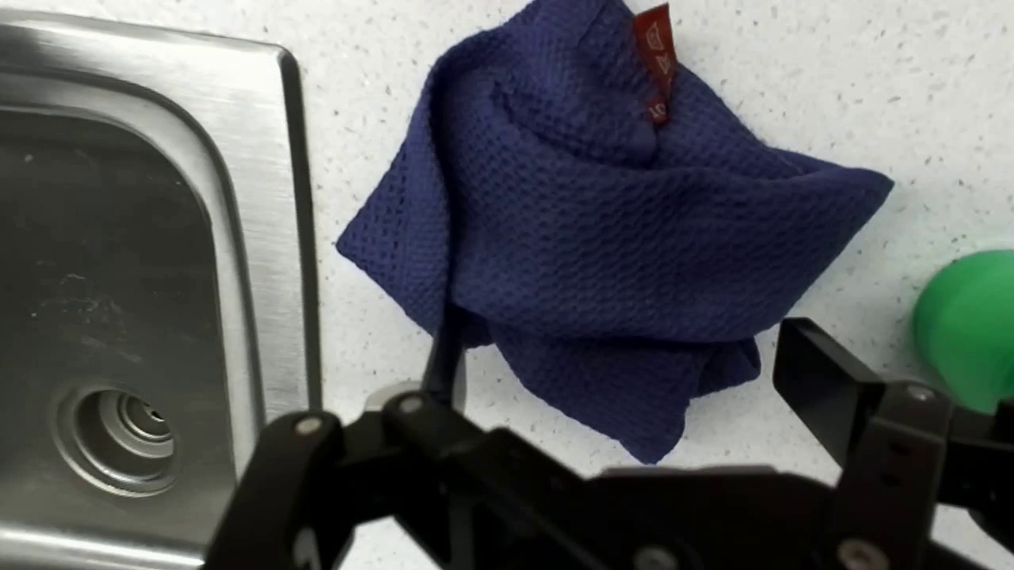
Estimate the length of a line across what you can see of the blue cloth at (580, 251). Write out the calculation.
Real size ≈ 12.8 cm
Edges: (507, 361), (696, 77)
Size in pixels = sqrt((696 - 507)^2 + (361 - 77)^2) = 341 px
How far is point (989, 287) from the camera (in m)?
0.215
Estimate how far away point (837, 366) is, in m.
0.130
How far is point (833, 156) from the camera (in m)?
0.228
